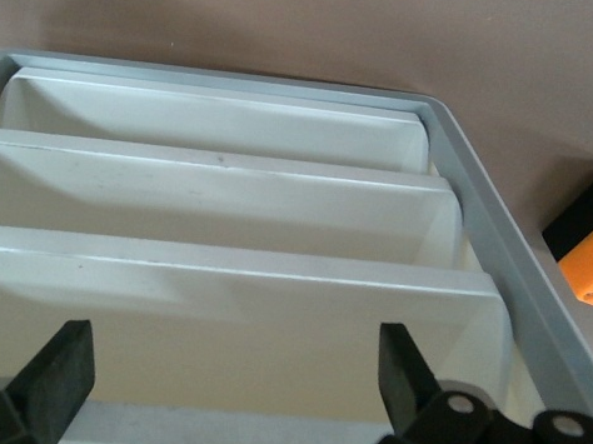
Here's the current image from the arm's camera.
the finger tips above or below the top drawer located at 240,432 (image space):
above
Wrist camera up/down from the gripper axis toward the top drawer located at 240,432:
down
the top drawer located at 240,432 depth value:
14.3 centimetres
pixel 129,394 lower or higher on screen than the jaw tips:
lower
